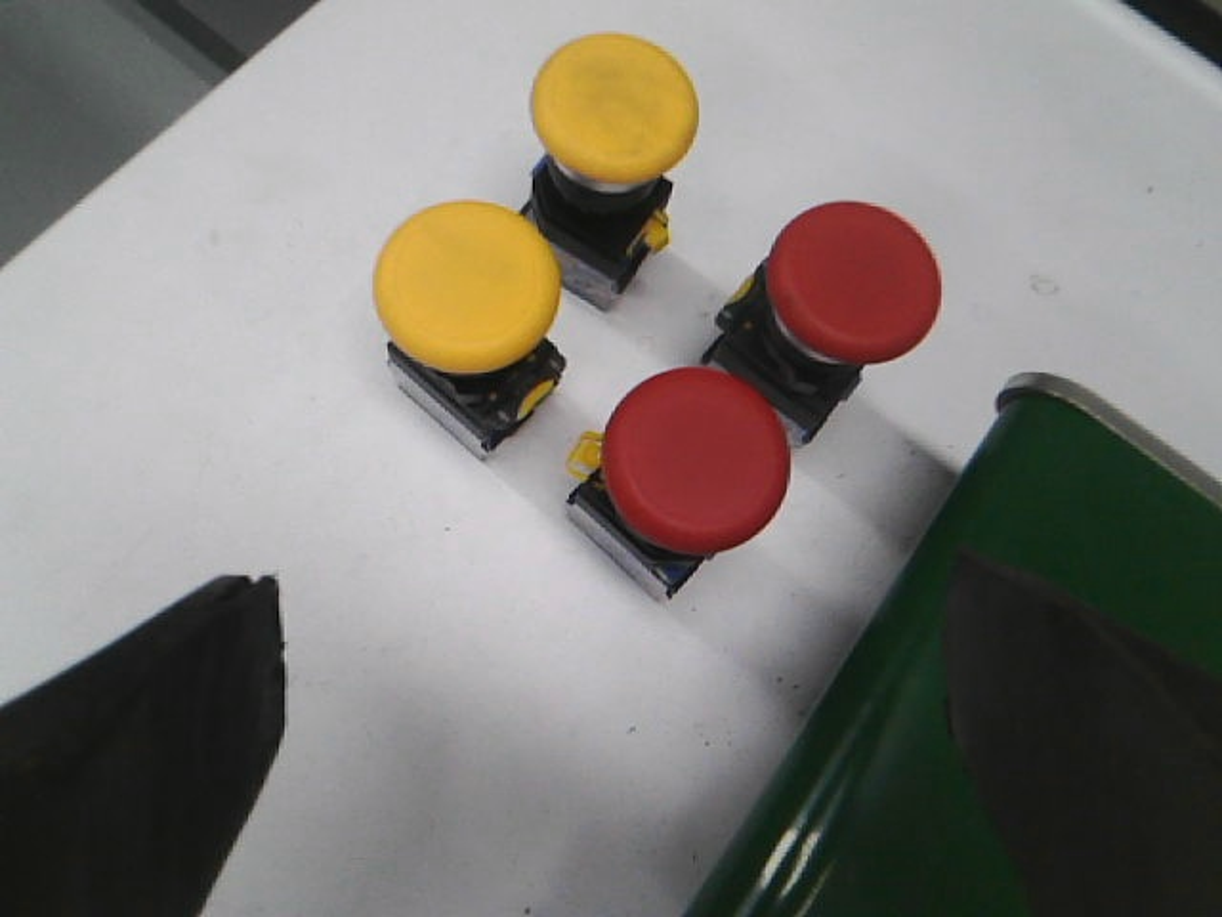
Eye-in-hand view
**To pick up the yellow button at (468,272), how wide is it across? Give it in mm.**
37 mm

**Quick one: is the red button at (694,447) under 72 mm wide?**
yes

